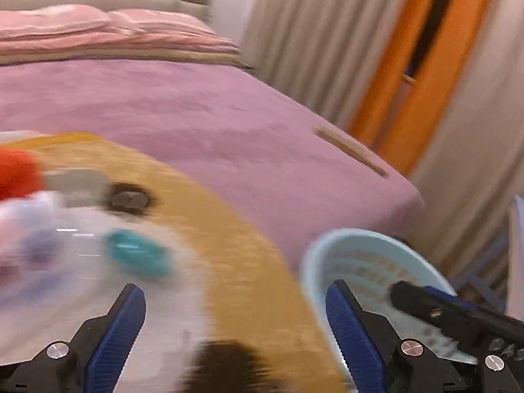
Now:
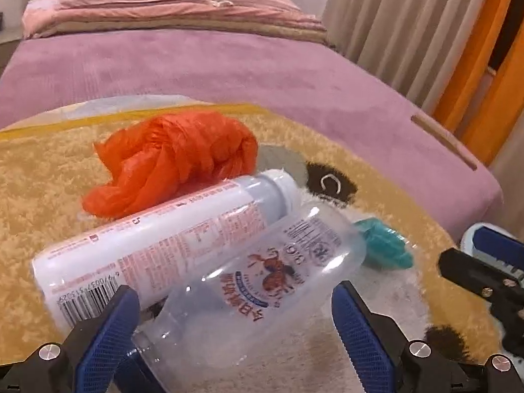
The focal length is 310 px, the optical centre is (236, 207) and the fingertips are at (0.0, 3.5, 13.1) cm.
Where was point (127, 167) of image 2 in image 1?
out of view
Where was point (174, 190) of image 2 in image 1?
out of view
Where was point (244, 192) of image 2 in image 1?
[0, 211]
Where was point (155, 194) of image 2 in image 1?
out of view
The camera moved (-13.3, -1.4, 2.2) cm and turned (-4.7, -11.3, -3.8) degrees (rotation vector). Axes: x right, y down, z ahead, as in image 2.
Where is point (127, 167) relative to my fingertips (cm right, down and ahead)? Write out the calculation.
Match in image 1: out of view, so can't triangulate
Depth by eye ≈ 17.0 cm
Right of the camera ≈ -6.3 cm
Down from the camera ≈ -2.3 cm
From the fingertips = (right, down, depth) − fingertips = (-6.3, -2.3, 17.0) − (0.0, 3.5, 13.1) = (-6.3, -5.8, 3.9) cm
Between the fingers? no
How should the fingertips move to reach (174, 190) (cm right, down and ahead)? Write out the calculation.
Match in image 1: out of view, so can't triangulate
Depth by eye ≈ 18.1 cm
Right of the camera = (x − centre x) × depth ÷ focal length = (174 − 236) × 18.1 ÷ 310 = -3.6 cm
Down from the camera = (y − centre y) × depth ÷ focal length = (190 − 207) × 18.1 ÷ 310 = -1.0 cm
From the fingertips = (right, down, depth) − fingertips = (-3.6, -1.0, 18.1) − (0.0, 3.5, 13.1) = (-3.6, -4.5, 5.0) cm
Between the fingers? no
